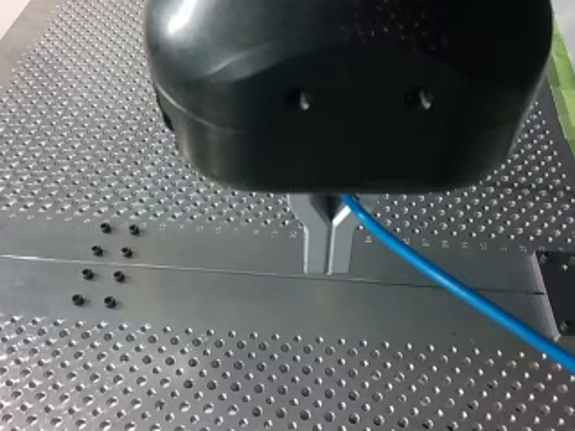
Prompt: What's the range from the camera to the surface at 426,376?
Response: 47.1 cm, roughly.

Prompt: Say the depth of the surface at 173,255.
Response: Its depth is about 55.3 cm.

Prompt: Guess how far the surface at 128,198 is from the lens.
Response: Depth: 60.6 cm.

